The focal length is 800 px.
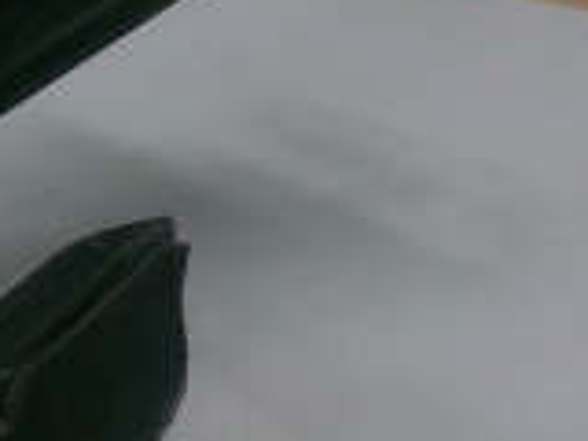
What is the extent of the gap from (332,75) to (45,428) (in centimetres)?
39.0

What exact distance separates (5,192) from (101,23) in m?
0.210

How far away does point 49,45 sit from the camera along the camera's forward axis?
0.253 m

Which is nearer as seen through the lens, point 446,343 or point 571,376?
point 571,376

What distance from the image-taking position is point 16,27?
26.6 centimetres

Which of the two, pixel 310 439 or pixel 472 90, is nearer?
pixel 310 439

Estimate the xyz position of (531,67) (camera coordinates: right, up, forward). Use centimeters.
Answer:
(12.3, 7.9, 40.0)

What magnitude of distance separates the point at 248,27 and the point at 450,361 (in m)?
0.303

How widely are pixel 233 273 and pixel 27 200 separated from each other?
0.138 metres

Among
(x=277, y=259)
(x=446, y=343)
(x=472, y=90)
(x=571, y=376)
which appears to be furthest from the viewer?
(x=472, y=90)

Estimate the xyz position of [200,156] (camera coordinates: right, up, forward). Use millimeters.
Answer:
(-45, 33, 418)

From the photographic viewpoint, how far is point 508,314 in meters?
0.285

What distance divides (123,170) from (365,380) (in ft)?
0.650

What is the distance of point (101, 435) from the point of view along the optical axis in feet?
0.261

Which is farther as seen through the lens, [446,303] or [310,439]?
[446,303]

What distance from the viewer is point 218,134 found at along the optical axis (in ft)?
1.408

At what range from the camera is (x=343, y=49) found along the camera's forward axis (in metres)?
0.464

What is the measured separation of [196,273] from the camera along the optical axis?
1.153 ft

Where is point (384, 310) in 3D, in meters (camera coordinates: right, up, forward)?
(0.035, -0.034, 0.305)

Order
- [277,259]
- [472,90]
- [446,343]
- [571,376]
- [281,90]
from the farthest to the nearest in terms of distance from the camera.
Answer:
[281,90] > [472,90] > [277,259] > [446,343] > [571,376]

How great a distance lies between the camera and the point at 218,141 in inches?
16.66

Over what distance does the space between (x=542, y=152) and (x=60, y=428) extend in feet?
1.012

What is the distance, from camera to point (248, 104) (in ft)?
1.454
